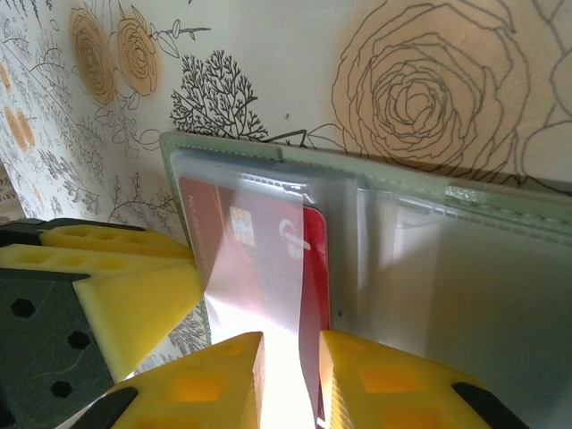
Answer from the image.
So is the red credit card at (229, 223) further from the camera than 5 cm, would you say?

Yes

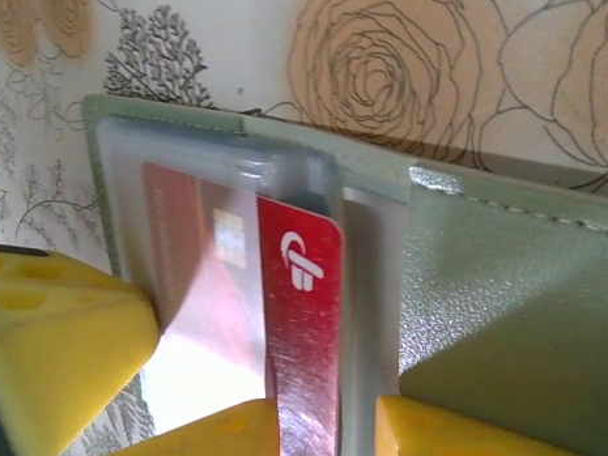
So is the surface at (589, 50) further from the camera than 3 cm, would you say?

Yes

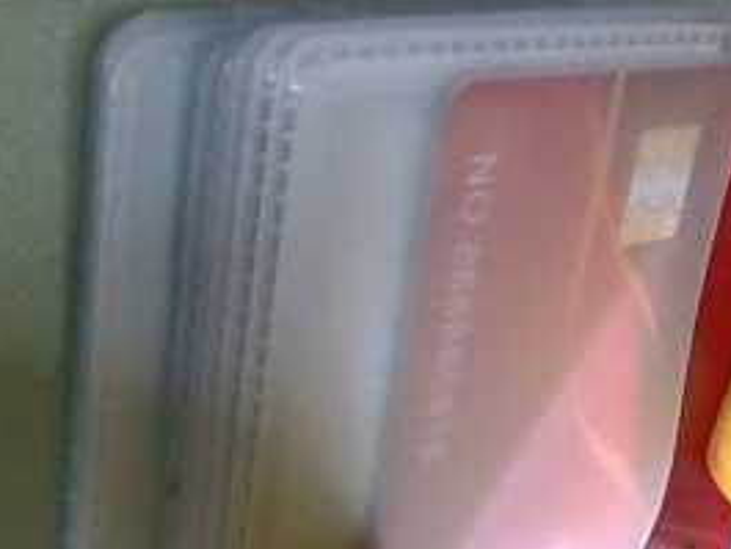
So is the surface at (282, 62) further from the camera than 10 cm, would you say?

No

